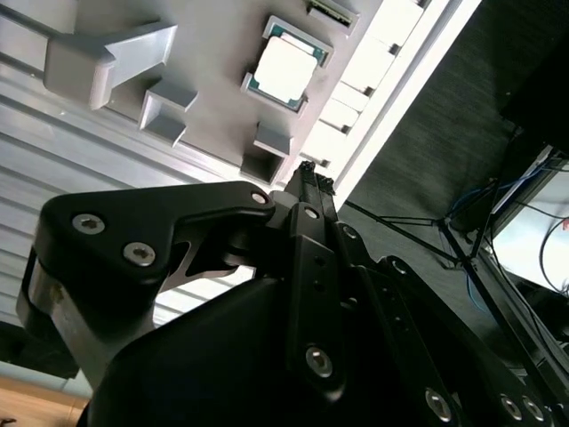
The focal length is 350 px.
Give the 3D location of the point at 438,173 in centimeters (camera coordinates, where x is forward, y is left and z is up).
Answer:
(128.0, -56.7, 14.1)

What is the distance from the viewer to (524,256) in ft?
4.227

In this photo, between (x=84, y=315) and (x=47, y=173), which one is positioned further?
(x=47, y=173)

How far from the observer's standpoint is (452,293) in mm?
1583

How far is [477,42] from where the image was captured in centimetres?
104.7

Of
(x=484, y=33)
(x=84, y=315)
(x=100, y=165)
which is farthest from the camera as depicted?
(x=484, y=33)

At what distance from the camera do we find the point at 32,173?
1.213ft

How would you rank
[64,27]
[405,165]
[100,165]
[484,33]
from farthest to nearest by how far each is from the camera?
[405,165] → [484,33] → [100,165] → [64,27]

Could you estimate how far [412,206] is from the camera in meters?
1.365

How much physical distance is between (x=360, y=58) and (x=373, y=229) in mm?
1185

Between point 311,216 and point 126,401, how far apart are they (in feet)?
0.270

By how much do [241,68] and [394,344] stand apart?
282mm

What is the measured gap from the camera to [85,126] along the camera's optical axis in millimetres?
341

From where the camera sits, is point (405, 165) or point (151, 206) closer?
point (151, 206)

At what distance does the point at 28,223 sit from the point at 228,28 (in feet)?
1.057

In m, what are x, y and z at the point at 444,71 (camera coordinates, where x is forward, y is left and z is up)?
(1.094, -0.506, 0.438)

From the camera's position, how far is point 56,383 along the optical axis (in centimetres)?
85.9

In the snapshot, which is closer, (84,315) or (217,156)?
(84,315)

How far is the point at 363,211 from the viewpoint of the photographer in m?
1.292

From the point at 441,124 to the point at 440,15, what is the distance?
0.992 meters

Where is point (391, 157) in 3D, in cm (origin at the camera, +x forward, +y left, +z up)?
(125.4, -38.6, 19.5)

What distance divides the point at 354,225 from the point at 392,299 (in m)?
1.359

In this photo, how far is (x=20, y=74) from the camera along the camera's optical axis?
0.316 meters
